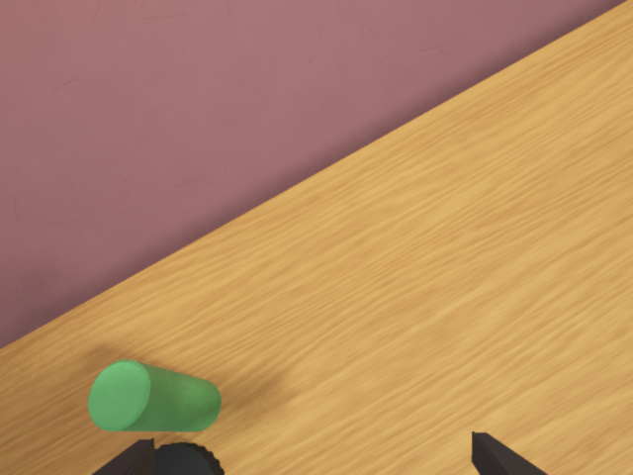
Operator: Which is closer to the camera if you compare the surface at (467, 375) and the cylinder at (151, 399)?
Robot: The cylinder at (151, 399)
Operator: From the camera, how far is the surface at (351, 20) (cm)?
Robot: 42.4 centimetres
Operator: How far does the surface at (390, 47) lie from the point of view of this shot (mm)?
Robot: 477 millimetres
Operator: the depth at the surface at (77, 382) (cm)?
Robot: 24.0 centimetres
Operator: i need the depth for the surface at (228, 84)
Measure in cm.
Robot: 41.5 centimetres
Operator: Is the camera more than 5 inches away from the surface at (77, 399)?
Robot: Yes
